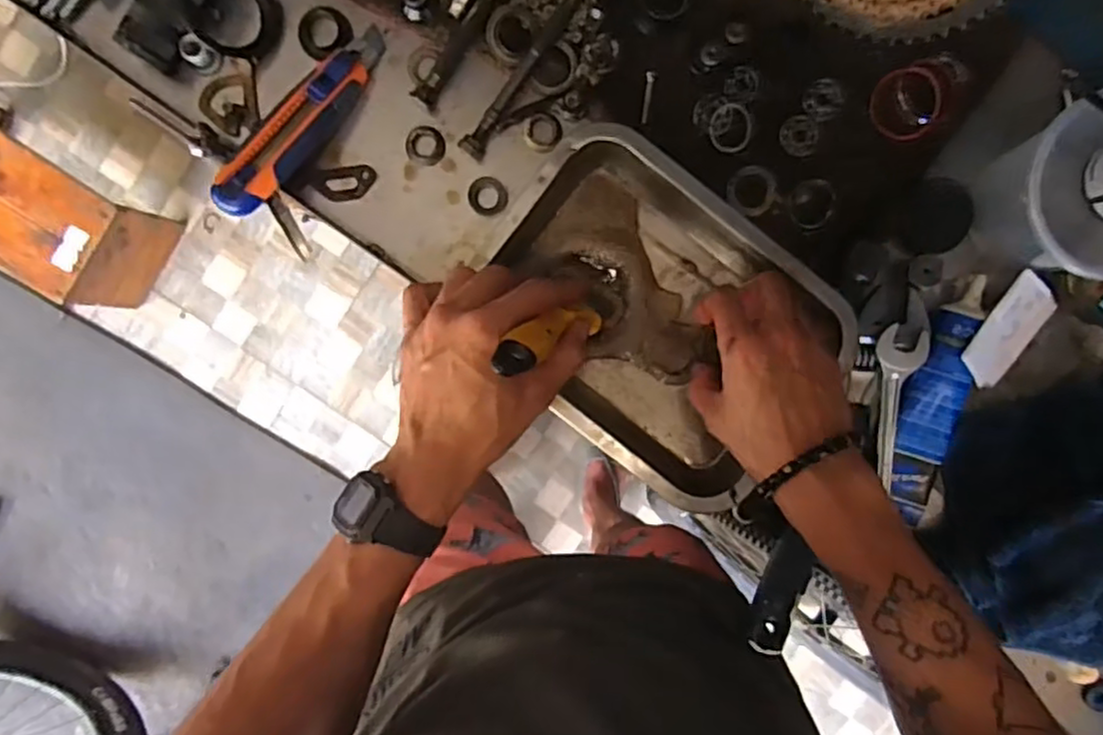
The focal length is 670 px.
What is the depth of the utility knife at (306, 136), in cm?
47.3
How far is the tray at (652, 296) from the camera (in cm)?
48.8
